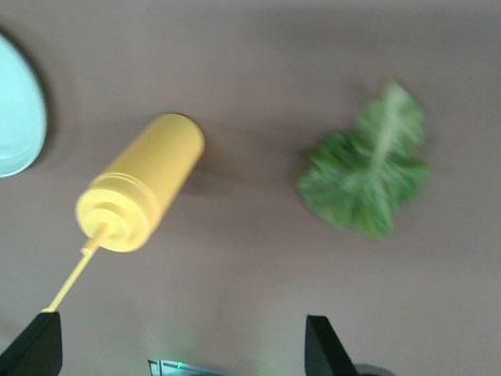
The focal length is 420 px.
> After a horizontal flip of the picture, which one should I tell a viewer is the rightmost, the yellow squeeze bottle at (122, 205) or the leaf at (364, 175)?
the yellow squeeze bottle
> Is it true that the yellow squeeze bottle at (122, 205) is anywhere but the left half of the image?
no
> Would it be wrong to say the leaf at (364, 175) is in the right half of the picture?
no
